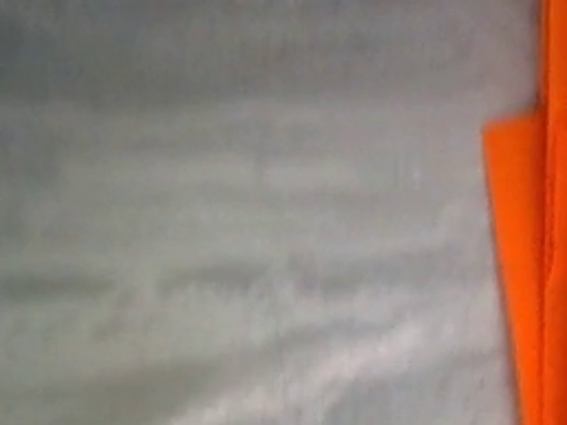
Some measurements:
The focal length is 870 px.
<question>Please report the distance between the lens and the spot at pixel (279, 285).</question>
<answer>117 mm</answer>
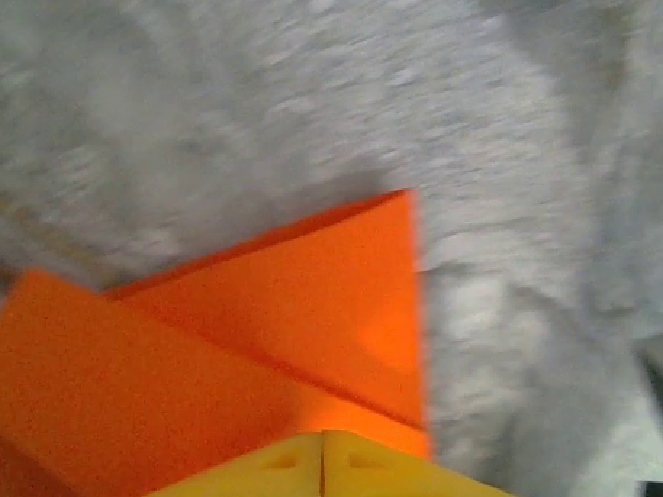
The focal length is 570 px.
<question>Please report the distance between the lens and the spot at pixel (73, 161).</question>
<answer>74 mm</answer>
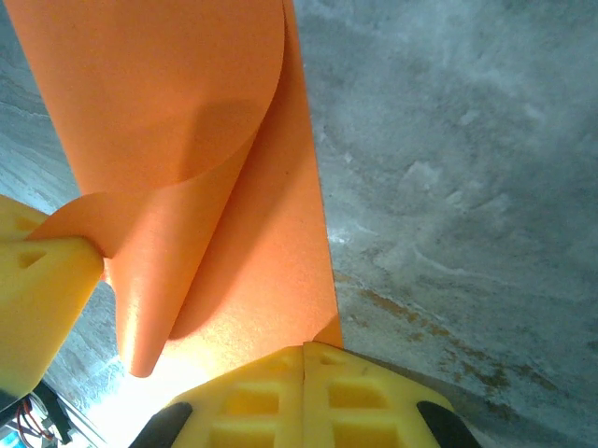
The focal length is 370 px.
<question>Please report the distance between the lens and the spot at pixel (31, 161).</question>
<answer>151 mm</answer>
